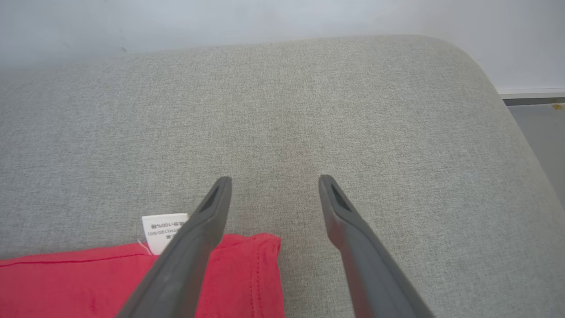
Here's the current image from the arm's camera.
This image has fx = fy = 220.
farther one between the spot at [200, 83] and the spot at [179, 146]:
The spot at [200, 83]
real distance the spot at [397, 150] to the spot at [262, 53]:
0.170 m
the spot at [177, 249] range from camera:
0.066 m
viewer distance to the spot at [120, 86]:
0.220 m
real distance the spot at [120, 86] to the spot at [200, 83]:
0.081 m
